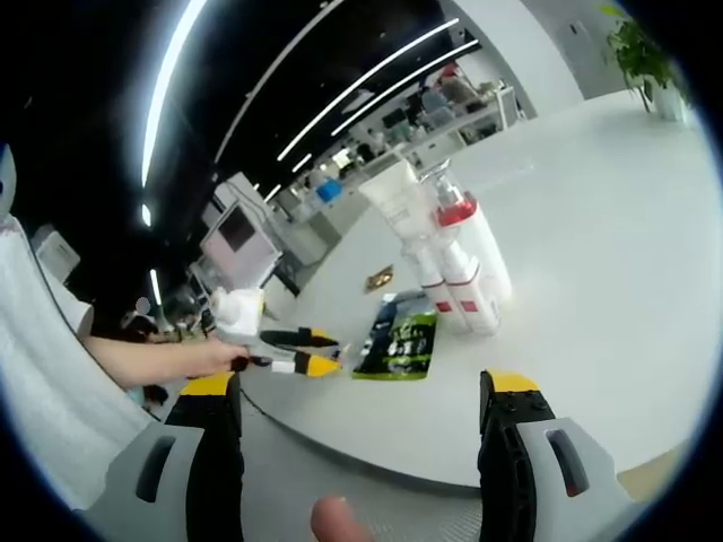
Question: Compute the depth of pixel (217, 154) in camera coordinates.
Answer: roughly 326.6 centimetres

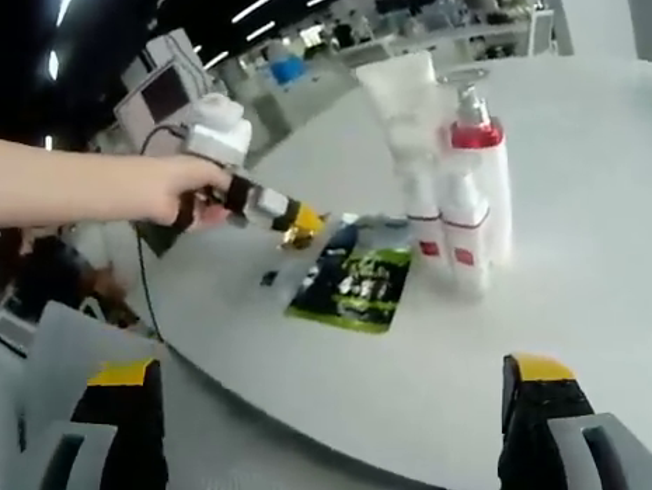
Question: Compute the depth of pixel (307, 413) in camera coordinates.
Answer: roughly 21.1 centimetres

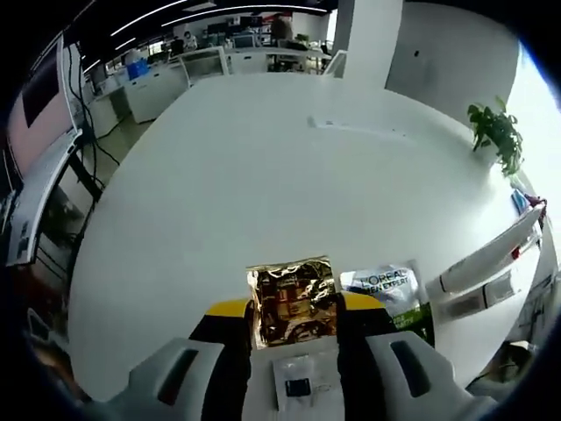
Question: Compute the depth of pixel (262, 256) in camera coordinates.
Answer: roughly 19.9 centimetres

